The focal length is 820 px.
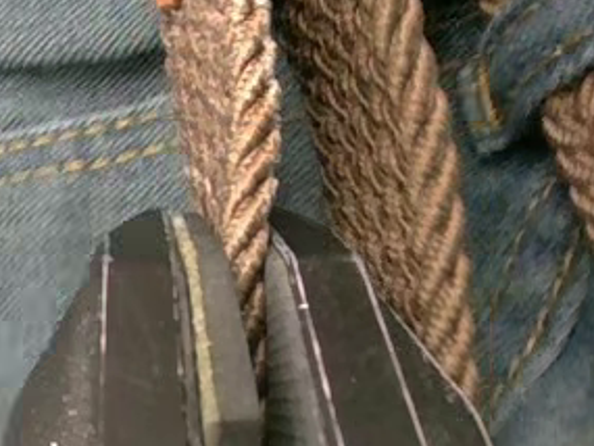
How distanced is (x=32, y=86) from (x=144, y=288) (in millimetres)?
78

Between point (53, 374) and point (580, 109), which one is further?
point (580, 109)

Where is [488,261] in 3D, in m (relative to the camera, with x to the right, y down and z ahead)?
(0.023, 0.005, 0.110)

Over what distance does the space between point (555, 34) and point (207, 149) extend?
43mm

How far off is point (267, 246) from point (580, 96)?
0.045 metres

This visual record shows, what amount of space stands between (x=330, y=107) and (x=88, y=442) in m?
0.049

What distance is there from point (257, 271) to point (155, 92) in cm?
5.8

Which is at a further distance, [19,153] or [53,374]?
[19,153]

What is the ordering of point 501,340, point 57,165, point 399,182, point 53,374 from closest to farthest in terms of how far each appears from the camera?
point 53,374
point 399,182
point 501,340
point 57,165

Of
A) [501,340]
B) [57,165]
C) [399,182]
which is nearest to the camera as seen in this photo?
[399,182]

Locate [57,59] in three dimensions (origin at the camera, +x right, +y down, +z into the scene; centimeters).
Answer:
(-4.0, -2.7, 13.2)

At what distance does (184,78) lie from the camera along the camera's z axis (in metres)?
0.097

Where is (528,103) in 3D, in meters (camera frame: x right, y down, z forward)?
(0.027, -0.015, 0.105)

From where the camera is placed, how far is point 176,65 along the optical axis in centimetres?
10.0

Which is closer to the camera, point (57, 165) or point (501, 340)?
point (501, 340)

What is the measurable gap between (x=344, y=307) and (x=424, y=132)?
23 mm

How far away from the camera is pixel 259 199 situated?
80mm

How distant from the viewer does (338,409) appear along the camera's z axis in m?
0.064

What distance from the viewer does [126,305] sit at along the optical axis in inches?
2.66

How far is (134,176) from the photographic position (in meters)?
0.126

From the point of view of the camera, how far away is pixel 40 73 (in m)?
0.134

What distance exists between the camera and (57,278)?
12.6 centimetres

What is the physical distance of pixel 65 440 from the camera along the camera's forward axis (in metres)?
0.059
